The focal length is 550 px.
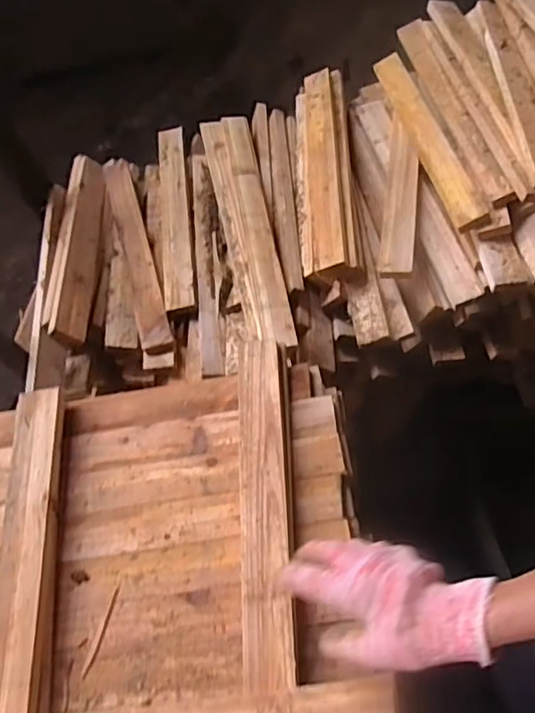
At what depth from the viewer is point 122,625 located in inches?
25.35

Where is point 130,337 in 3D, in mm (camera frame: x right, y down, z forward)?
(-230, -35, 994)

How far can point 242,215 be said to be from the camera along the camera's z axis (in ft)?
3.32

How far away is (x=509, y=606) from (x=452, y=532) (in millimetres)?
872

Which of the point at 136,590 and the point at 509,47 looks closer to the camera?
the point at 136,590

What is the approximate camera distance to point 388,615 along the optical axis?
42.3cm

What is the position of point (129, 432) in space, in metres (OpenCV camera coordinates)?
(-0.174, 0.097, 0.750)

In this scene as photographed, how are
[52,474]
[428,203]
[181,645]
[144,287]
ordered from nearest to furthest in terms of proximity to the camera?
1. [181,645]
2. [52,474]
3. [428,203]
4. [144,287]

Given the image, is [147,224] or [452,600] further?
[147,224]

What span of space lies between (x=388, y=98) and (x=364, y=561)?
89.5 cm

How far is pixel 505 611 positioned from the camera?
0.39 m

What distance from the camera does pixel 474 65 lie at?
90.4cm

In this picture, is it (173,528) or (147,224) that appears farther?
(147,224)

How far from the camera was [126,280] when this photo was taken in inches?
41.91

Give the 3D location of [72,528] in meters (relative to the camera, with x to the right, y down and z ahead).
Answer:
(-0.229, 0.206, 0.711)

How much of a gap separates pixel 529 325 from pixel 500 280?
172mm

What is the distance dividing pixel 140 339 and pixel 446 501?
74.3cm

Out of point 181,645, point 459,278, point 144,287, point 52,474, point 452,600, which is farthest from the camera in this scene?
point 144,287

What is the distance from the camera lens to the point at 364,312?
0.87 m

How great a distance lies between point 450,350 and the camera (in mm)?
907

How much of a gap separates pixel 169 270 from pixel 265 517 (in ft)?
1.82

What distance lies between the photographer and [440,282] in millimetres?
851

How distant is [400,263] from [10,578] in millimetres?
642
